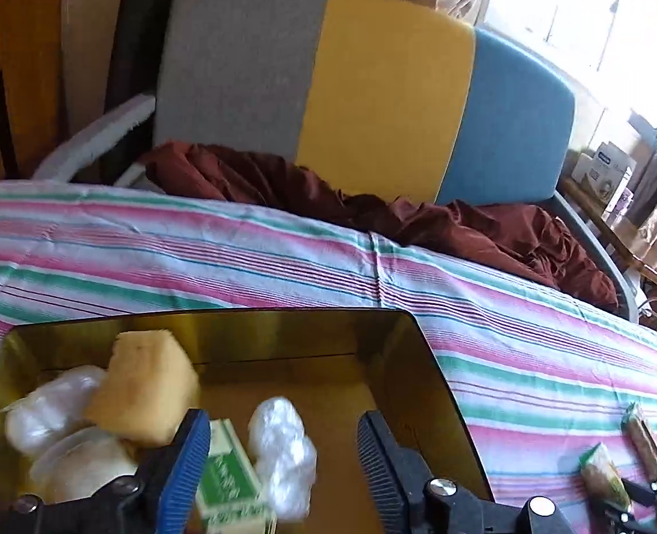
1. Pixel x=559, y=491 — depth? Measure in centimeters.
It's 20.7 cm away.
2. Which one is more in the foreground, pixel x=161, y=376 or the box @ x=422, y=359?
I'd say pixel x=161, y=376.
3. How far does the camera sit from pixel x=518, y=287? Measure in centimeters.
40.9 cm, roughly.
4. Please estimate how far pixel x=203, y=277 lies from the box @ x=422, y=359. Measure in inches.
About 7.4 in apart.
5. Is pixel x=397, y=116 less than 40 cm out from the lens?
no
